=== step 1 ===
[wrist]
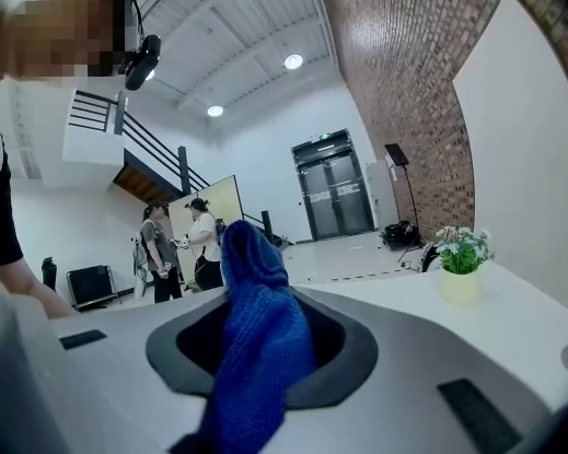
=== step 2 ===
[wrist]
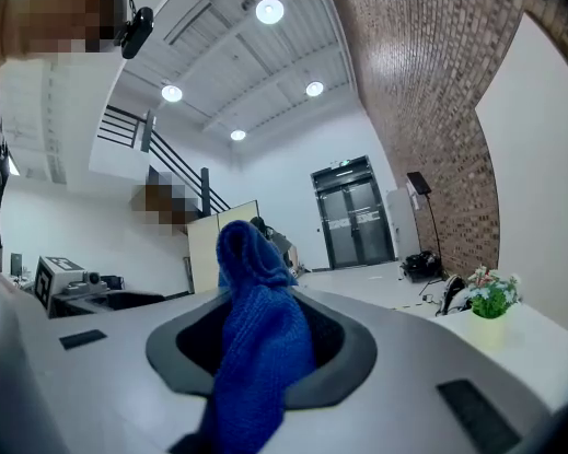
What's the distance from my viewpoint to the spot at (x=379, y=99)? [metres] 2.92 meters
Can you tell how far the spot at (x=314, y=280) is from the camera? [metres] 4.44 meters
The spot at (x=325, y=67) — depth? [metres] 3.87 meters
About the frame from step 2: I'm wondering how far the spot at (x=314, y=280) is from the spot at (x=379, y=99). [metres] 4.78 meters
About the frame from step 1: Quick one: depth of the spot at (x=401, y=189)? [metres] 3.07 meters
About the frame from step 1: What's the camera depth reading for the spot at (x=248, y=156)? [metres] 5.81 meters
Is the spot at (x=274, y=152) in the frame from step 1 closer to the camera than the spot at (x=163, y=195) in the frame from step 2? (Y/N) N
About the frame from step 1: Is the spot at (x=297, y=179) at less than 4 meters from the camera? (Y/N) N
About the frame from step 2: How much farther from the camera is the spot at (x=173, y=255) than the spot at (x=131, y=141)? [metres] 1.76 meters
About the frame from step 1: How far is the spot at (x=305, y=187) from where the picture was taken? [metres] 5.40 meters
